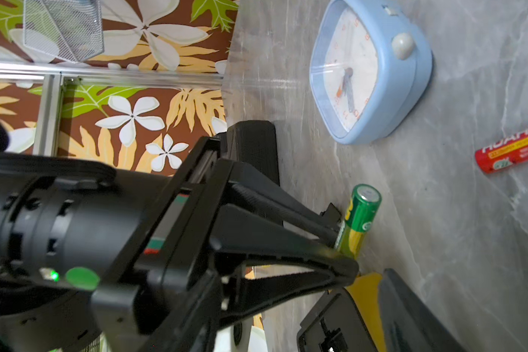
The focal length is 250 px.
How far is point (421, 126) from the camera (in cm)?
17.8
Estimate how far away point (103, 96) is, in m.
0.655
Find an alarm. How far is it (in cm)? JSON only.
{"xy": [363, 79], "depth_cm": 17.8}
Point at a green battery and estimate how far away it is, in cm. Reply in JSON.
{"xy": [365, 200], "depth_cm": 11.6}
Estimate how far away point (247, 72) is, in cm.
51.7
